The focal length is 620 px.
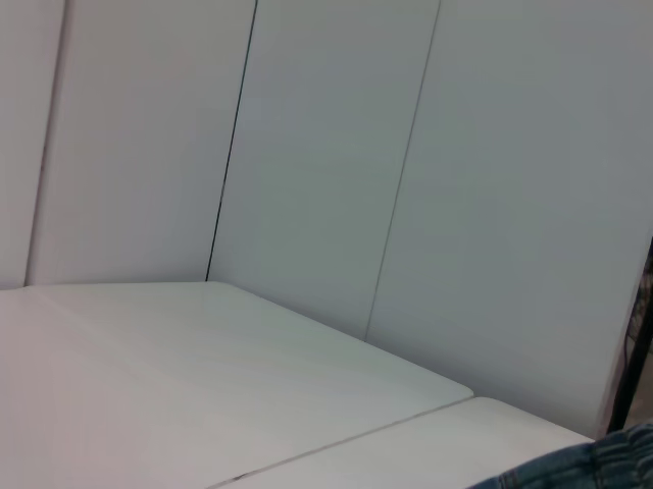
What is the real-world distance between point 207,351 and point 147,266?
358 mm

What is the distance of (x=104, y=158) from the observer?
3.326 feet

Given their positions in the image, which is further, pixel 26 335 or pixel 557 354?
pixel 557 354

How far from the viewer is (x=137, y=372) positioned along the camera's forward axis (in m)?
0.724

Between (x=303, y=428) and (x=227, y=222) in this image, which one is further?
(x=227, y=222)

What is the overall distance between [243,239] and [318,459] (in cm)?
68.2

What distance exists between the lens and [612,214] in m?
0.869

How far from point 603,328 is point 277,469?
539mm

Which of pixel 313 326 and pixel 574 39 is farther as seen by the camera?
pixel 313 326

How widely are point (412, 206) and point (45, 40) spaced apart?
0.607 meters

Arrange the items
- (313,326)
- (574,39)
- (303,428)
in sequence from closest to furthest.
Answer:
(303,428) → (574,39) → (313,326)

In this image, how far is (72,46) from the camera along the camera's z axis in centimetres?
92.4

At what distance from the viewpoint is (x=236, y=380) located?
2.502 ft

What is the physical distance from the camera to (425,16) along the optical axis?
1.028 m

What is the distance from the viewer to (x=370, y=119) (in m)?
1.082

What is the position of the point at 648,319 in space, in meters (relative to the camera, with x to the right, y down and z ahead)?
(0.893, 0.195, 1.705)

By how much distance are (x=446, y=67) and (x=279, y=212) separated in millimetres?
401

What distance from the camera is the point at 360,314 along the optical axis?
1.092 m

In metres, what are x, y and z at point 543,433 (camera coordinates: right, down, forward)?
(0.285, 0.237, 0.800)

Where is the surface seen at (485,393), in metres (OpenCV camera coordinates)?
(0.256, 0.226, 0.966)

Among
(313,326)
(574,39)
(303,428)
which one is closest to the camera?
(303,428)

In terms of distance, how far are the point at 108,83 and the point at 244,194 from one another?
0.339 m

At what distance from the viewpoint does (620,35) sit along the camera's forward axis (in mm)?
864
